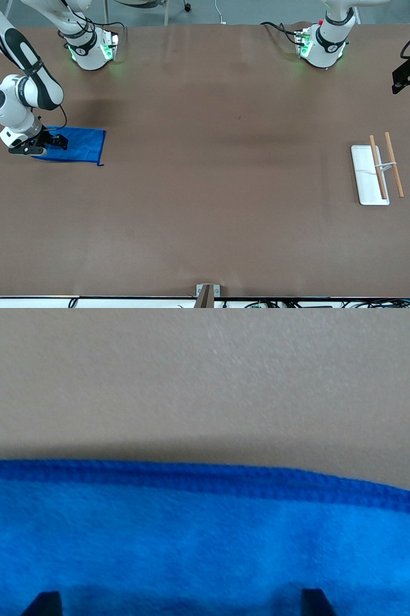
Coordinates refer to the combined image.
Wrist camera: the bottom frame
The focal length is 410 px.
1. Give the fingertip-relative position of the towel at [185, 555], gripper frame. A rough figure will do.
Right by 0 inches, up by 1 inch and back by 0 inches
